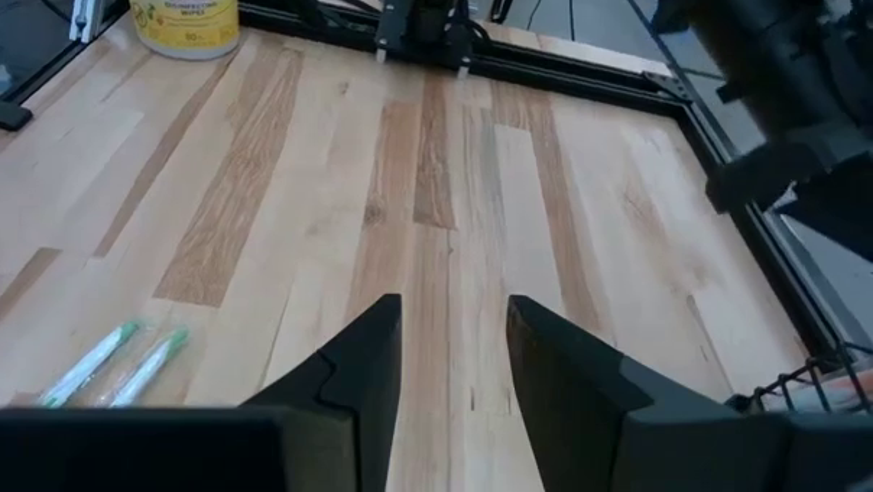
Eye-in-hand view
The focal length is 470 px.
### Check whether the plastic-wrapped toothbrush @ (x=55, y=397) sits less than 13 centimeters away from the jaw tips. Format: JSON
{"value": false}

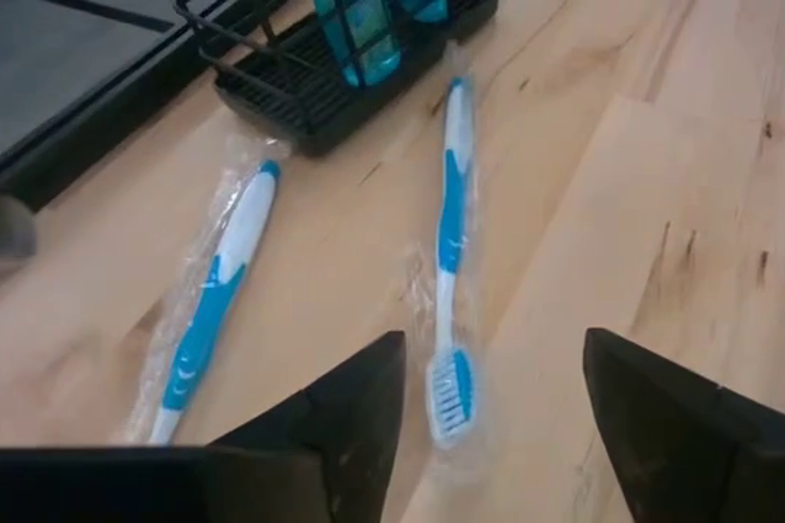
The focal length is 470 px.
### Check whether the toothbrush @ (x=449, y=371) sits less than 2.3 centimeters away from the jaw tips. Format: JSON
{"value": false}

